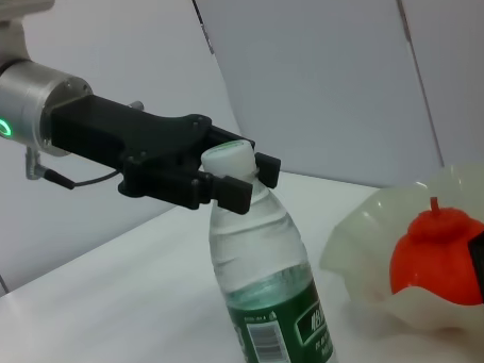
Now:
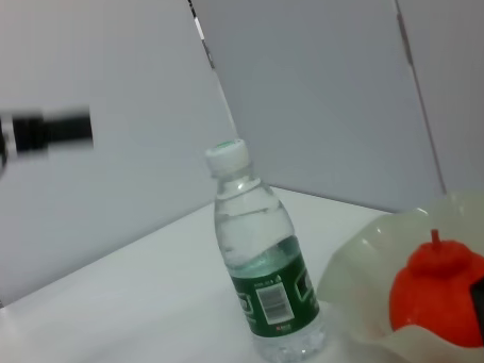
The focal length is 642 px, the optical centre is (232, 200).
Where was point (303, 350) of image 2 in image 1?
hidden
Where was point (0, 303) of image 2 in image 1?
[5, 288]
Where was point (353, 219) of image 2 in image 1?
[354, 195]
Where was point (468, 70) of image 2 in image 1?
[464, 44]
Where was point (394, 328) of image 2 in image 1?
[394, 291]
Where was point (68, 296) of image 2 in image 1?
[73, 279]
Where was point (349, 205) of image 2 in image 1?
[349, 185]
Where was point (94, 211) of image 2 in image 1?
[97, 196]
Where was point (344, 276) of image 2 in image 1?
[345, 246]
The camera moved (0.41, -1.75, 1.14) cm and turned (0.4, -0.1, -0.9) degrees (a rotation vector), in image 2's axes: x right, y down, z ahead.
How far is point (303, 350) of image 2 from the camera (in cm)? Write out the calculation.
Same point in image 1: hidden, so can't triangulate
Depth ~ 50.3 cm
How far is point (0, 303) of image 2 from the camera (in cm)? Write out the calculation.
Same point in image 1: (5, 288)
Lens distortion: small
With the camera's turn undone = (5, 288) rotated by (-0.4, 0.1, 0.9) degrees = (5, 289)
Shift in y = 289 - 303 = -14 px
Pixels from centre = 289 - 200 = 89 px
Depth = (focal length * move down - pixels from centre * move ahead) / shift = (642 * (-1.75) - 89 * 1.14) / (-14) = (-1123.5 - 101.46) / (-14) = -1224.96 / (-14) = 87.5 cm
